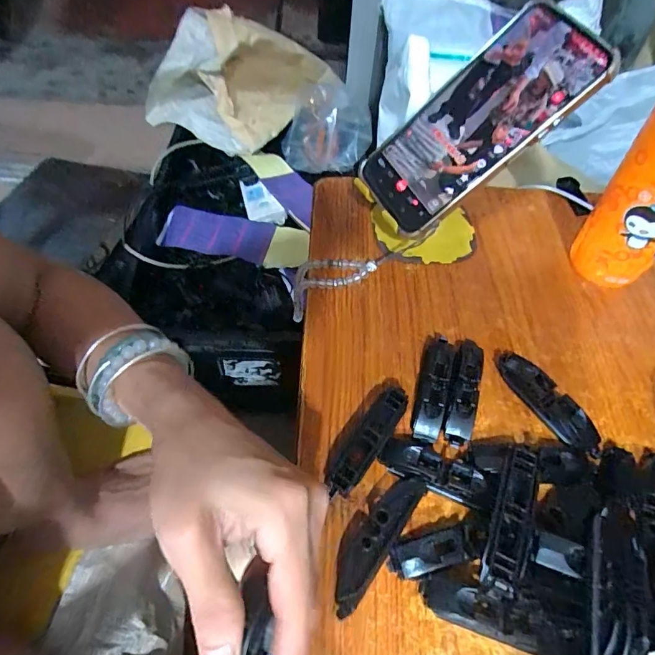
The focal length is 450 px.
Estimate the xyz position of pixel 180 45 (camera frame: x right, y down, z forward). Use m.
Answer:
(-0.309, -0.597, 0.911)

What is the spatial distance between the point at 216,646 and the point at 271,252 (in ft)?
2.28

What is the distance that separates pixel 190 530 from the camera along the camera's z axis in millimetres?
177

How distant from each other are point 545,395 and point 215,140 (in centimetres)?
85.1

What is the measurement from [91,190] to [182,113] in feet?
1.27

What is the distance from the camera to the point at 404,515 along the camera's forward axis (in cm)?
25.5

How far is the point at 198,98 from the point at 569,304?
92.5 centimetres

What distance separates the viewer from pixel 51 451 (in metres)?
0.29

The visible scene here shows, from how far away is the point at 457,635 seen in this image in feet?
0.78

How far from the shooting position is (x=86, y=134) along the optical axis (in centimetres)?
158.6

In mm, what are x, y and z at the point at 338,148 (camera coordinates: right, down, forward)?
(23, -381, 928)

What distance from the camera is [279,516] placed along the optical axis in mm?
176

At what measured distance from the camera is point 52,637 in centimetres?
38.6

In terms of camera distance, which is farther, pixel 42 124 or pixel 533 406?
pixel 42 124

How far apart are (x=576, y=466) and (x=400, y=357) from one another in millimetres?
126

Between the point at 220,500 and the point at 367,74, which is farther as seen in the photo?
the point at 367,74

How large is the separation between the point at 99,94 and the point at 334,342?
1796 millimetres

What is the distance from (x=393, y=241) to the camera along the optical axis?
393 millimetres

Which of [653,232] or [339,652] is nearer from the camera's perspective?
[339,652]

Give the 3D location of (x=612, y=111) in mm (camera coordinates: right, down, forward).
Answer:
(562, -428, 867)

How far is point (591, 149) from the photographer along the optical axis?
2.990 feet

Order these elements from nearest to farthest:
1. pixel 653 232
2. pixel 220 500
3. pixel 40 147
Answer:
pixel 220 500 → pixel 653 232 → pixel 40 147

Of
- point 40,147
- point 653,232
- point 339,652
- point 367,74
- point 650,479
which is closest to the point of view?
point 339,652
